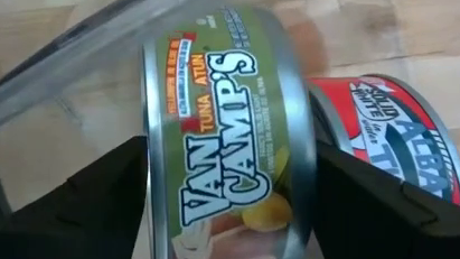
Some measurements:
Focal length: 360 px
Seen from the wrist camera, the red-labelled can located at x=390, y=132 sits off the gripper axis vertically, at 0.008m up.
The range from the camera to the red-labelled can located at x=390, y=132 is 0.101m.
